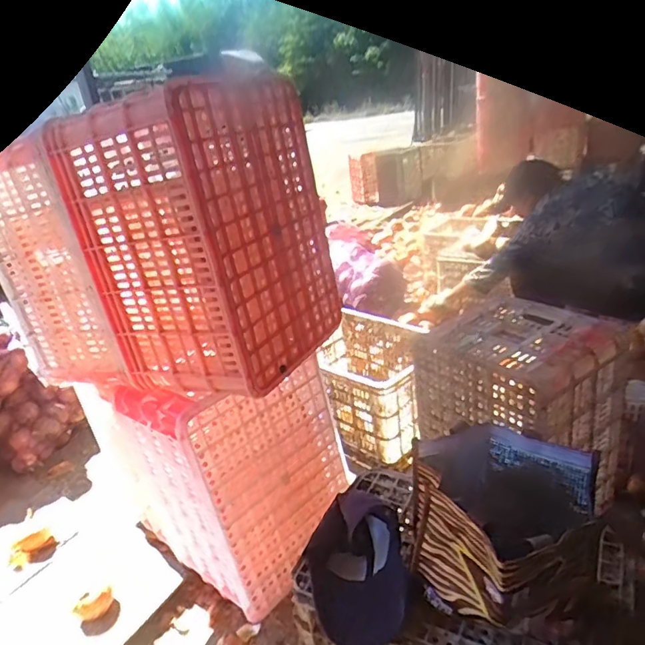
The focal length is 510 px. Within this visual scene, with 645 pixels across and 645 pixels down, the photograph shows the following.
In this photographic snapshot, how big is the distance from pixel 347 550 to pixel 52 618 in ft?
2.327

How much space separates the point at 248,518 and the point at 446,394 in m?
0.460

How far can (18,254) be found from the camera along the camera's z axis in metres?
0.909

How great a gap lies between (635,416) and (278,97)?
0.912 meters

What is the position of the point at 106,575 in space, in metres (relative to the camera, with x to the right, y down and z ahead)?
(-0.496, 0.580, 1.160)

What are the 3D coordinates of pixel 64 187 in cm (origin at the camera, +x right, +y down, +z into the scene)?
(-39.2, -20.5, 76.9)

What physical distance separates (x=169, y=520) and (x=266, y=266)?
643 mm

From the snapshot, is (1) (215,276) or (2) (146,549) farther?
(2) (146,549)

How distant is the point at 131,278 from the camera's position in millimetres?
796

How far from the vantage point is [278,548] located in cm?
101.5

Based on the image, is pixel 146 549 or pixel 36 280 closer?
pixel 36 280

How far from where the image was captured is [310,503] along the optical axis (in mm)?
1062

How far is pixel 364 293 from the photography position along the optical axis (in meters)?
1.742

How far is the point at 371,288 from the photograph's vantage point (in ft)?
5.601

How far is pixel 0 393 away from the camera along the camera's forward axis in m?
1.431

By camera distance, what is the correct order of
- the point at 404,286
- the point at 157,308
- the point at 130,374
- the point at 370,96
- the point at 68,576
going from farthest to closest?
the point at 404,286
the point at 68,576
the point at 370,96
the point at 130,374
the point at 157,308

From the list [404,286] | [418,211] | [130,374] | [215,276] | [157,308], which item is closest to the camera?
[215,276]

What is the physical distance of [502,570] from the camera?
569 millimetres

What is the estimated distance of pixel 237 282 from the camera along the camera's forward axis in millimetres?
744

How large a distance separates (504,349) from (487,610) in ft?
1.424

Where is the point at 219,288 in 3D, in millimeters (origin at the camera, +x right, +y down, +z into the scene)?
(-148, -49, 726)

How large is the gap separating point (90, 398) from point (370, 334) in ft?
2.512

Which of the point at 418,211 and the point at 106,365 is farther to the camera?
the point at 418,211
